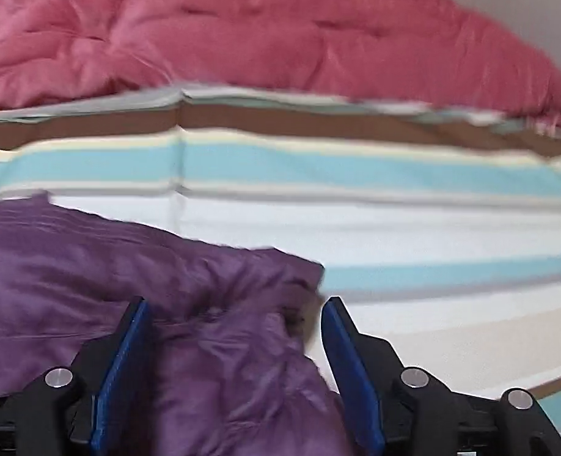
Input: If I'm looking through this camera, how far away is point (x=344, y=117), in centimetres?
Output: About 31.5 cm.
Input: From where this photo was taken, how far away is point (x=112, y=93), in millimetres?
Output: It's about 396 mm away.
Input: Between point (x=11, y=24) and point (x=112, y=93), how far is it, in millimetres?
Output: It comes to 380 mm.
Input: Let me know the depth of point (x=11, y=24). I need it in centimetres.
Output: It's roughly 49.3 cm from the lens.
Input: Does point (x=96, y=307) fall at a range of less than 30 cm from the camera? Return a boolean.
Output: True
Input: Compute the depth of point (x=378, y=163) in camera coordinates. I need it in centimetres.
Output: 27.4 cm or so.
